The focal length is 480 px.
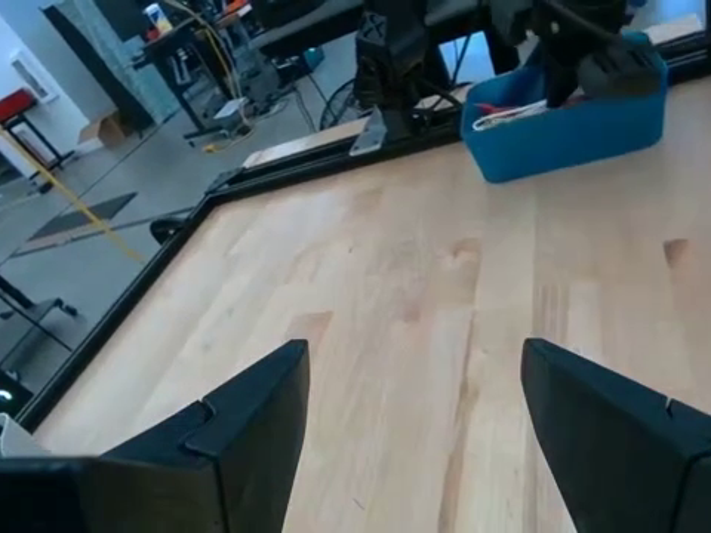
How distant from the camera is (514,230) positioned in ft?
1.437

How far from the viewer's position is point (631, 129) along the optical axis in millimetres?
431

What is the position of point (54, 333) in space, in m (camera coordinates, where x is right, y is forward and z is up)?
(-1.839, 2.952, -0.412)

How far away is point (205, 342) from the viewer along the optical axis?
0.524m

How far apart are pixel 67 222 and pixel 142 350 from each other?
4.756 metres

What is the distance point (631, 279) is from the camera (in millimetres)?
340

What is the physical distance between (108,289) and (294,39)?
2.612m

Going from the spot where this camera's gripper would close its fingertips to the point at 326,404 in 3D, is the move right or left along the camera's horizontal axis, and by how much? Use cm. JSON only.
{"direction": "left", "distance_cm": 3.6}

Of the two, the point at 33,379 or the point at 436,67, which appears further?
the point at 33,379

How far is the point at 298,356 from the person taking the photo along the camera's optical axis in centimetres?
9.6

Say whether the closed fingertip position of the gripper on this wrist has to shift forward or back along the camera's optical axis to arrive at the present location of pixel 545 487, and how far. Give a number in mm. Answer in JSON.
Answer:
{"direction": "forward", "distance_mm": 151}

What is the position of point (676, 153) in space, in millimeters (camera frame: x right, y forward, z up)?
(287, 419, 102)

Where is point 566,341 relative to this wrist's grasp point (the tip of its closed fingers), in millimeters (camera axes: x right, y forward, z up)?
(132, 216, -31)

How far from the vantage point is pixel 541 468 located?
0.882 feet

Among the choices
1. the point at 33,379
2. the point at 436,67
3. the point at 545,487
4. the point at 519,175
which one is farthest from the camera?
the point at 33,379

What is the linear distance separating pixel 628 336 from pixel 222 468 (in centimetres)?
31.4

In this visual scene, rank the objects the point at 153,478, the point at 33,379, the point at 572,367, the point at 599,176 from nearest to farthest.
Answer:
the point at 153,478
the point at 572,367
the point at 599,176
the point at 33,379

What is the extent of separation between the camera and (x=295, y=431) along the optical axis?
0.093 meters

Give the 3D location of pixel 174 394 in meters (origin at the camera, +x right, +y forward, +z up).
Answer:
(-0.179, 0.477, -0.127)

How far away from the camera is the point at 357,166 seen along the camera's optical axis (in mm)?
697

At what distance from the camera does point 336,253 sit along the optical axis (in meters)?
0.543

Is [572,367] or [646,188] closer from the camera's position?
[572,367]

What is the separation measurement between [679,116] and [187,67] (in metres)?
5.155

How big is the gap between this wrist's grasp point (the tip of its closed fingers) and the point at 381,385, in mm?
270

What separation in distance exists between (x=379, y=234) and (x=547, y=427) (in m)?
0.446

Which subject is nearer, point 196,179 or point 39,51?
point 196,179

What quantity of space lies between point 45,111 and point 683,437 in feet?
23.129
